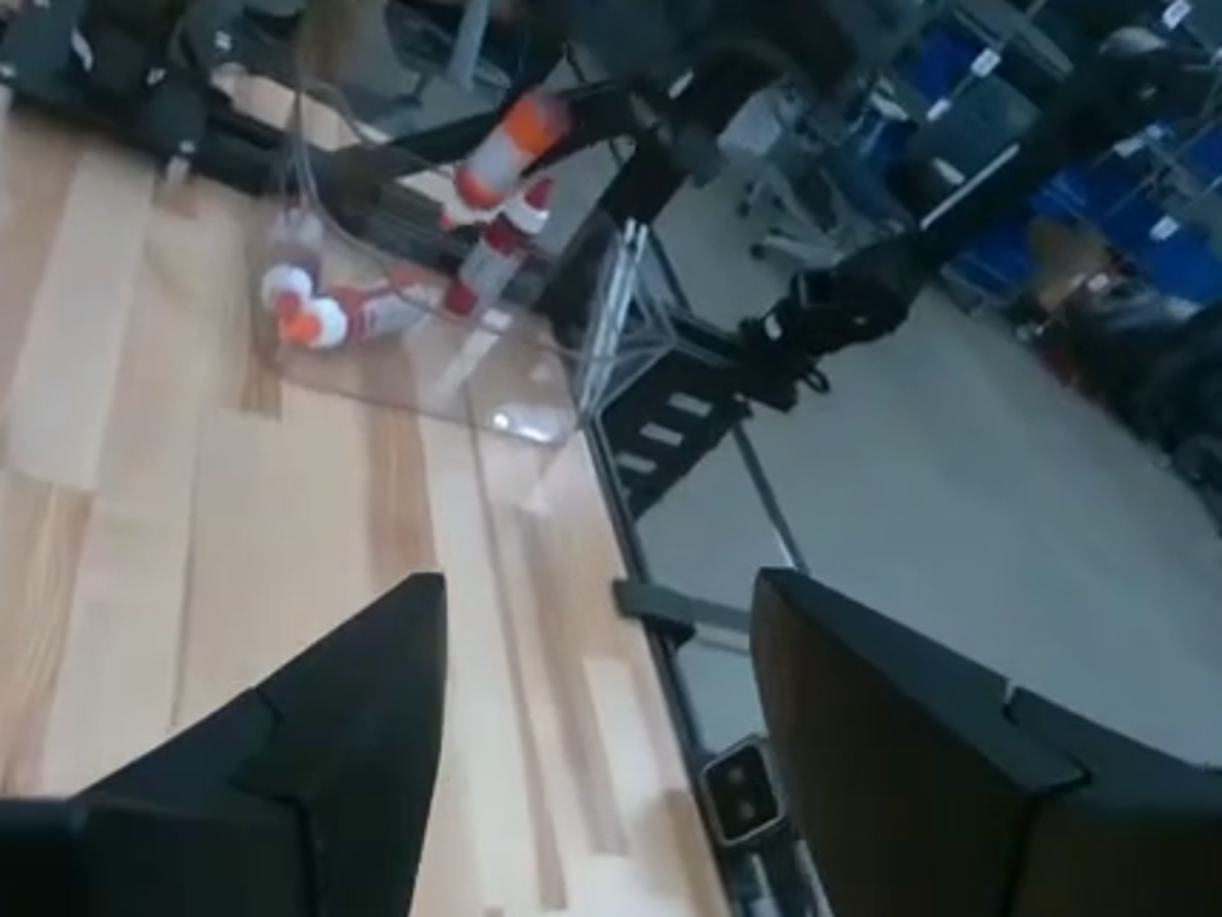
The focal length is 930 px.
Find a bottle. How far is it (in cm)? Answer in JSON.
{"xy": [474, 286], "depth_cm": 67.8}
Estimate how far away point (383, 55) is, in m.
2.21
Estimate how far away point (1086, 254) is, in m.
5.37
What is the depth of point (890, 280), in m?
0.81
